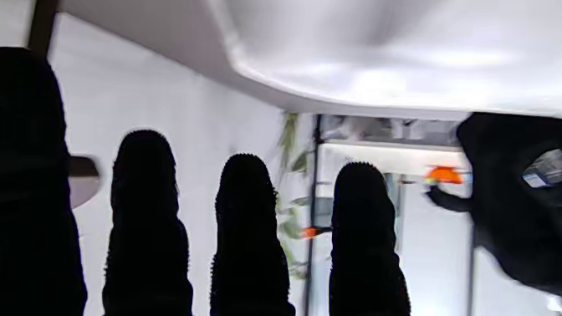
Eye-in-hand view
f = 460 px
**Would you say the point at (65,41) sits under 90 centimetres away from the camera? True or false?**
True

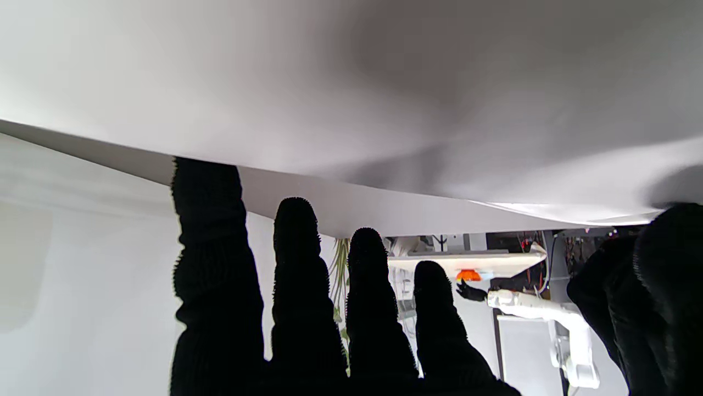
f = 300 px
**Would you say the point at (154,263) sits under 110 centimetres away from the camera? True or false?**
True

